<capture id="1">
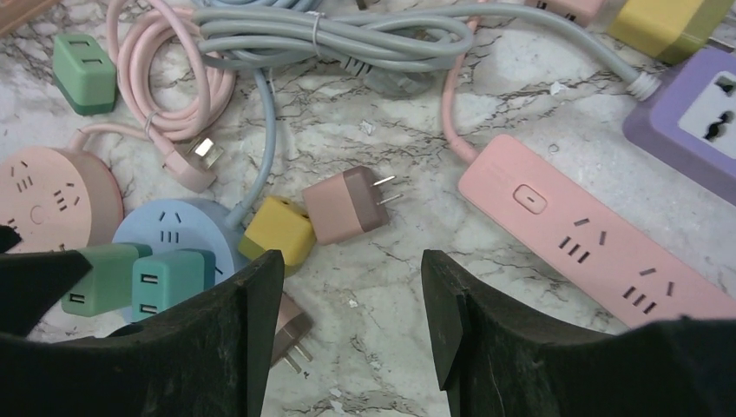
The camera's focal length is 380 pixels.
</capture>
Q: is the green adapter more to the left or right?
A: left
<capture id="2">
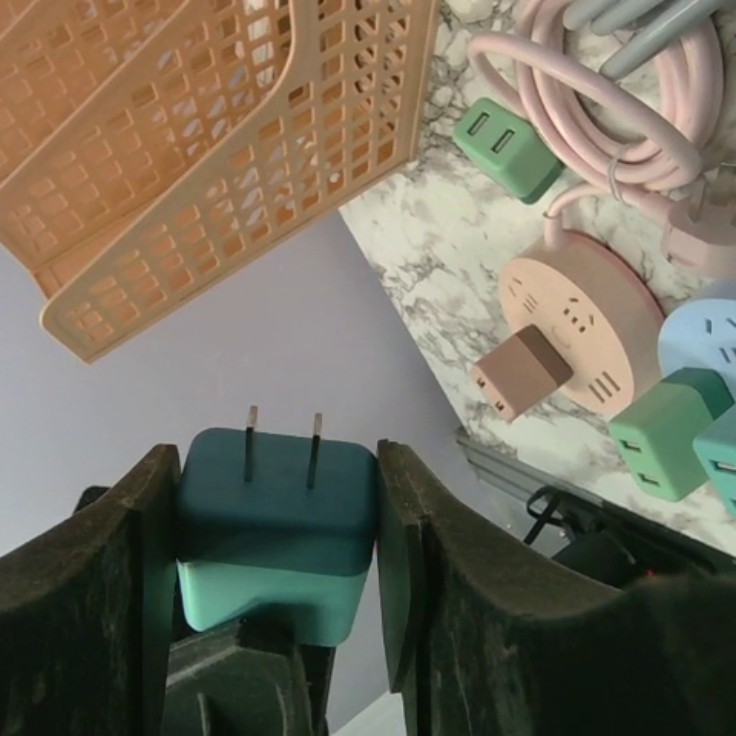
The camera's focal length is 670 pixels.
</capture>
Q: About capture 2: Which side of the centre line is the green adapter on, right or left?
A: right
